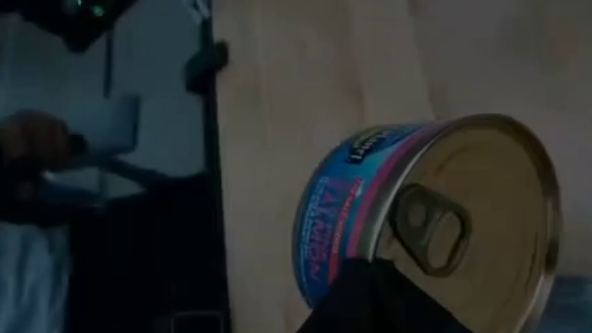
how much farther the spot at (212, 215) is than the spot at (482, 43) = 12.9 centimetres
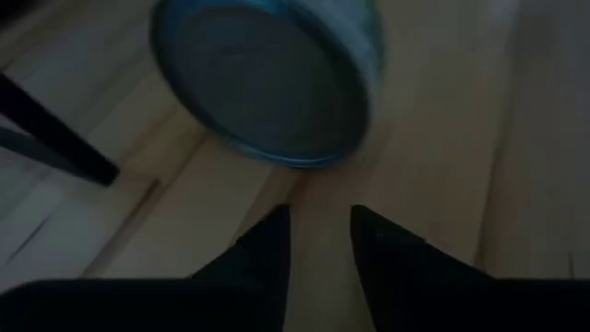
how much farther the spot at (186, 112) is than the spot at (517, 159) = 3.7 centimetres
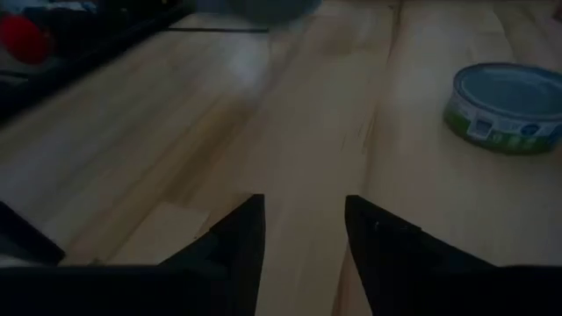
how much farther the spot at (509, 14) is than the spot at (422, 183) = 21.4 centimetres
